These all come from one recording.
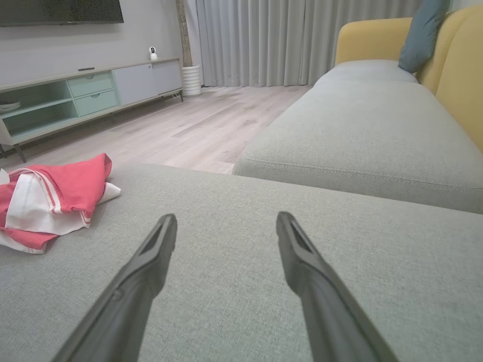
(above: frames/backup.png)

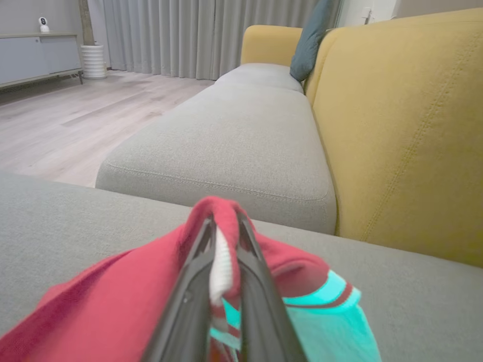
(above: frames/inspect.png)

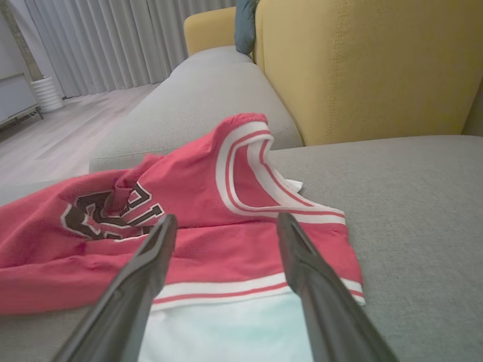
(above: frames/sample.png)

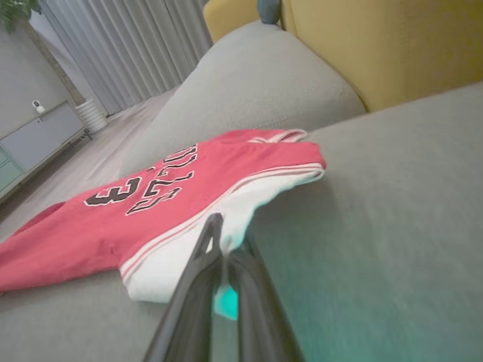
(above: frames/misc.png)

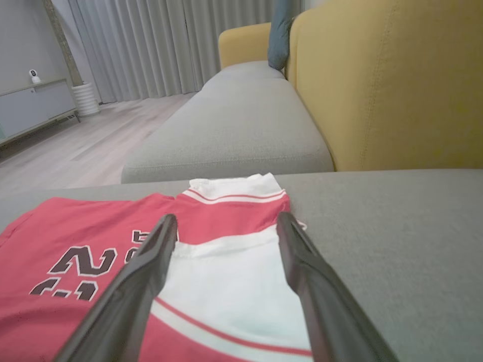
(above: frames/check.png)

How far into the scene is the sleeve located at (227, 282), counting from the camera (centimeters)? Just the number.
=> 21.1
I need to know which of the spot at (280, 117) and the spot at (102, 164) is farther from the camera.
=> spot at (102, 164)
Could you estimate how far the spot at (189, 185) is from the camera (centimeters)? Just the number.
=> 43.6
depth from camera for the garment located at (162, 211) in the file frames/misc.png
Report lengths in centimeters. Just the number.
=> 20.9
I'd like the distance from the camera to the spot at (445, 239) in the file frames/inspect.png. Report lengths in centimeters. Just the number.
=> 41.7
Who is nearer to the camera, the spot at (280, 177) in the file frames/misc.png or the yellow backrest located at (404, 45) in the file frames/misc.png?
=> spot at (280, 177) in the file frames/misc.png
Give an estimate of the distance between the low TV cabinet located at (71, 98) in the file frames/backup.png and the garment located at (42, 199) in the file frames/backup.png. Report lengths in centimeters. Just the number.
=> 205.1
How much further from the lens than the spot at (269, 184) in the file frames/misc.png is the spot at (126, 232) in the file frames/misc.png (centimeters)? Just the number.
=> 4.6
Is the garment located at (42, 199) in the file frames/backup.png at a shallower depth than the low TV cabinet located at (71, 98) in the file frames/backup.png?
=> Yes.
